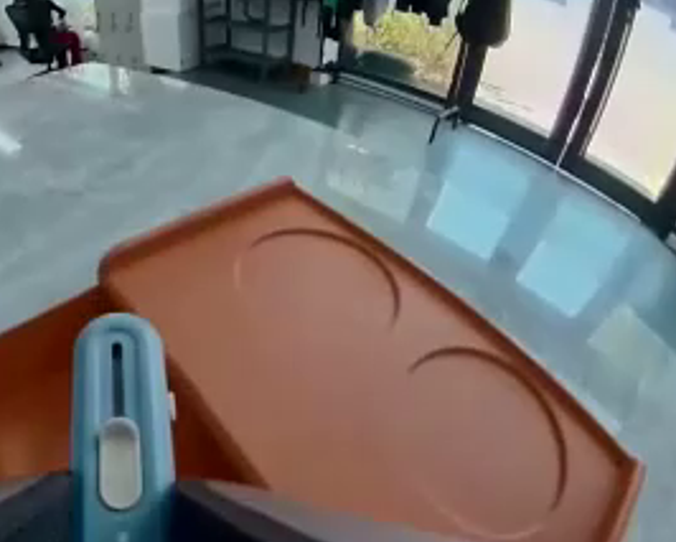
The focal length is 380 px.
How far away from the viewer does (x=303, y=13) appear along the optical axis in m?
2.70

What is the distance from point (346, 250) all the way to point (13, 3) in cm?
461.8

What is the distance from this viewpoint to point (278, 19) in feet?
9.05

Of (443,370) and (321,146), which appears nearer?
(443,370)

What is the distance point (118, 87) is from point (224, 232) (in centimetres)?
55.6

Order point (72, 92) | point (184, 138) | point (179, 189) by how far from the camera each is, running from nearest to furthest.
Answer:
point (179, 189) < point (184, 138) < point (72, 92)

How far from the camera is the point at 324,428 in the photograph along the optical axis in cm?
15.3

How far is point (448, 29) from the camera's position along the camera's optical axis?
8.755 feet

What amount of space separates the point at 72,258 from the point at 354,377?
0.787ft

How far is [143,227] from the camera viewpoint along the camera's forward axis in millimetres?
307

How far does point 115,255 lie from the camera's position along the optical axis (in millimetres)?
170

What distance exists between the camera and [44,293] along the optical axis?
22.5cm

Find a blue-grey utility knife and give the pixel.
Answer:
(120, 464)

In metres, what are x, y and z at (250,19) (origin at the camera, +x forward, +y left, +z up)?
(2.811, 0.506, 1.996)

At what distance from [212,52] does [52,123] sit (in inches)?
122.61

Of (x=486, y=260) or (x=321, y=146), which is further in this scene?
(x=321, y=146)

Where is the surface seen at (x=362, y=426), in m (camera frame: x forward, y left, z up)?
(0.159, -0.013, -0.061)

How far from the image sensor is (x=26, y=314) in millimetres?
207
